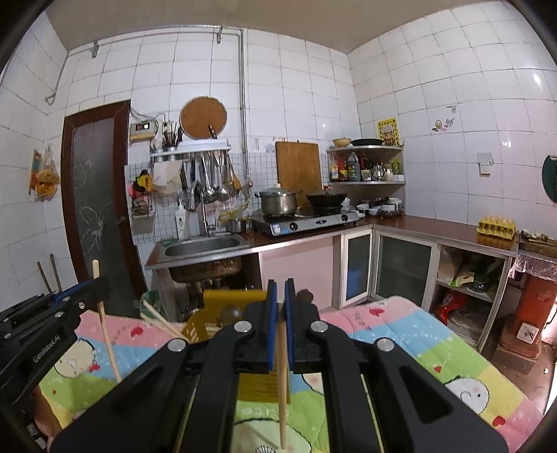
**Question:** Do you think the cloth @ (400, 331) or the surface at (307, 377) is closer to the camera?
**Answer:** The surface at (307, 377)

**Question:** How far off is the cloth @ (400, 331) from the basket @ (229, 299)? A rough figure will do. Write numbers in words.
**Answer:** Fourteen inches

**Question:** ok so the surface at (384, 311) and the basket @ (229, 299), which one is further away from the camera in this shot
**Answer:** The surface at (384, 311)

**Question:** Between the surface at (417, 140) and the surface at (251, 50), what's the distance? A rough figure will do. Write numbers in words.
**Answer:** Sixty-nine inches

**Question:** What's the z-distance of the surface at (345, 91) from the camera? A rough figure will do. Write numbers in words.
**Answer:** Seventy-nine inches

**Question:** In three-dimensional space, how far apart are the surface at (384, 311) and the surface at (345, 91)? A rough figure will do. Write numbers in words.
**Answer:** Ninety-four inches

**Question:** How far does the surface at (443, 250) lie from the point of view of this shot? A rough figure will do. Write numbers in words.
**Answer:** Forty-one inches

